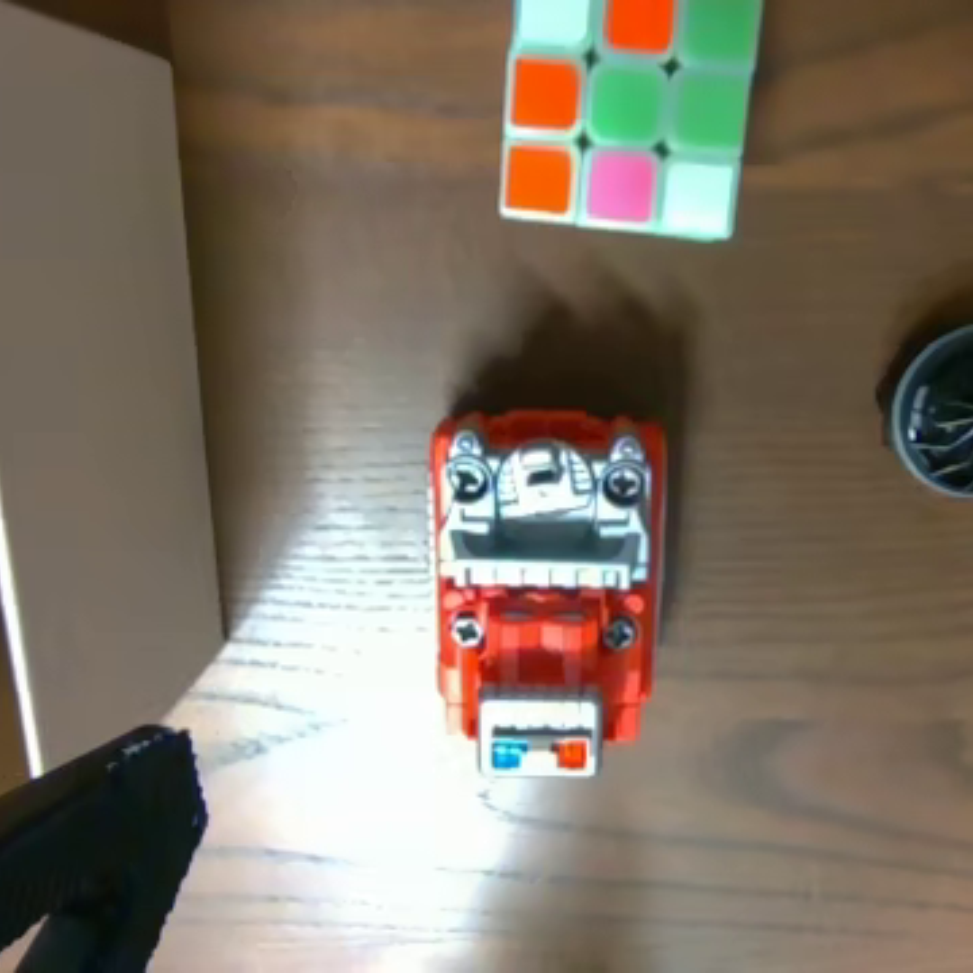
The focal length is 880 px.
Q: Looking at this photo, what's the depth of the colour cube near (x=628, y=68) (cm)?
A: About 20 centimetres
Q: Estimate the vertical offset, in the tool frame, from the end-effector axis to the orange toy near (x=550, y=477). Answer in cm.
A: Down by 2 centimetres
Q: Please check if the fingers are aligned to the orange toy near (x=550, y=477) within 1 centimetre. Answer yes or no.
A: No
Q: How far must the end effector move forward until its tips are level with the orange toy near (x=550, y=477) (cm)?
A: About 13 centimetres
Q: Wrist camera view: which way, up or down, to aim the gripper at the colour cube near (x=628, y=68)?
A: Up
